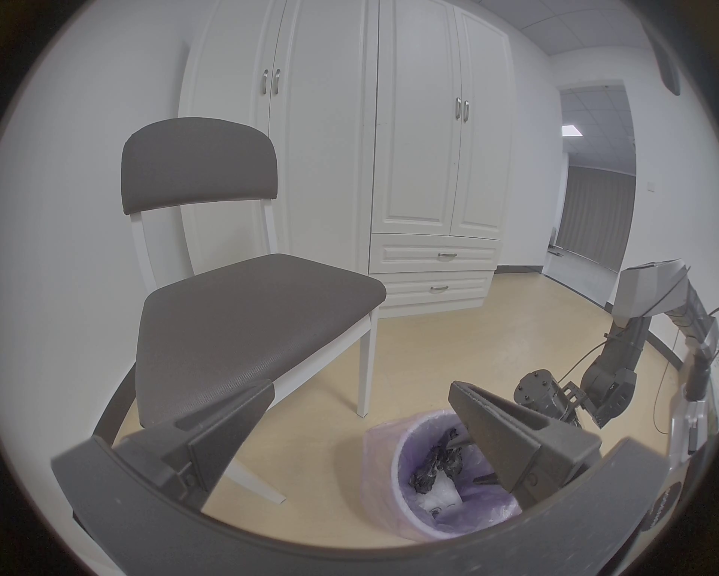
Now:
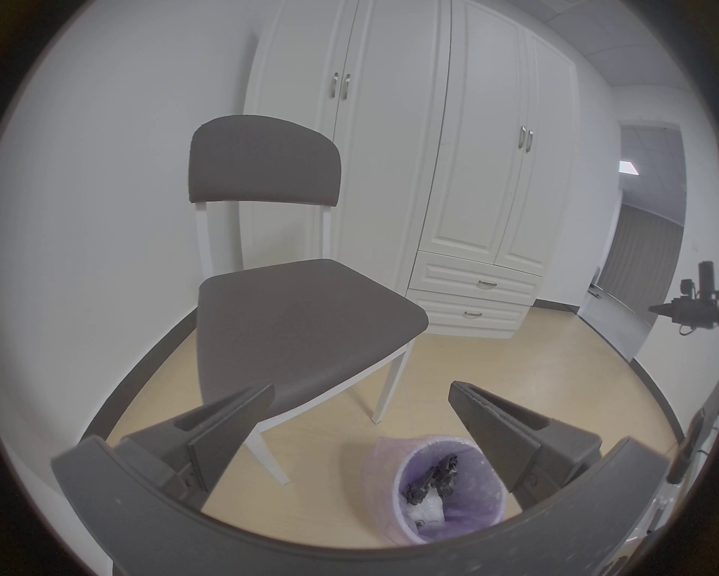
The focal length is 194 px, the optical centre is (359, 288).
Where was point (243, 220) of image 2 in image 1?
[187, 229]
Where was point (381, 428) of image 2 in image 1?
[369, 420]
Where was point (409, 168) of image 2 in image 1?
[349, 152]
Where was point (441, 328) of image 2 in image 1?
[411, 308]
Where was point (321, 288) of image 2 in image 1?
[268, 279]
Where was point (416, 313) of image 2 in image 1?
[372, 285]
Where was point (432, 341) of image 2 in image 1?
[405, 323]
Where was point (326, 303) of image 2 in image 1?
[272, 292]
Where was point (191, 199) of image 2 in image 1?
[126, 211]
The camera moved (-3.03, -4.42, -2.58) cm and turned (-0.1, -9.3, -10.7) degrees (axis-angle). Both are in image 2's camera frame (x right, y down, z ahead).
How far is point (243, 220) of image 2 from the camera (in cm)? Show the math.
Same point in image 1: (187, 229)
Lens distortion: too large to triangulate
Estimated depth ≈ 75.0 cm
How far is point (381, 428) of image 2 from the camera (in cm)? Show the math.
Same point in image 1: (369, 420)
Lens distortion: too large to triangulate
Estimated depth ≈ 53.8 cm
